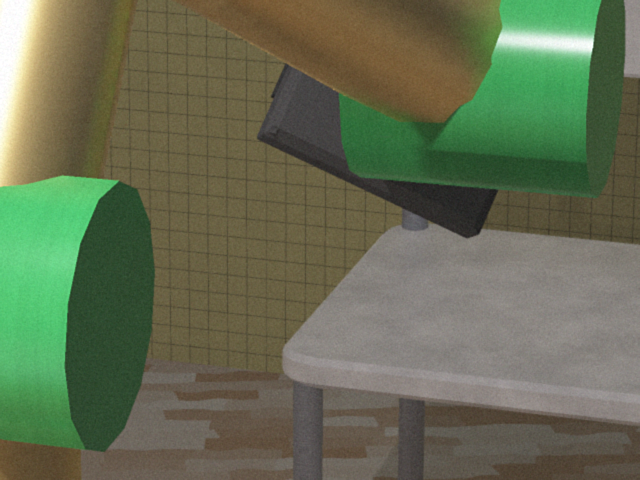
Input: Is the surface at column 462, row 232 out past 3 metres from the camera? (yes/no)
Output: No
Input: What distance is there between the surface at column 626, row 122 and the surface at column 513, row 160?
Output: About 2.59 metres
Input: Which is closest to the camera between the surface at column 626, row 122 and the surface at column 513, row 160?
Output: The surface at column 513, row 160
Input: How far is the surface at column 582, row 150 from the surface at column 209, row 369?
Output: About 2.87 metres
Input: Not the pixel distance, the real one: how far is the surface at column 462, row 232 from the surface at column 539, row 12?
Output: About 0.20 metres
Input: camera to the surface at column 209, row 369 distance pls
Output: About 3.87 metres
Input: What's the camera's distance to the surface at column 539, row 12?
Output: About 1.02 metres
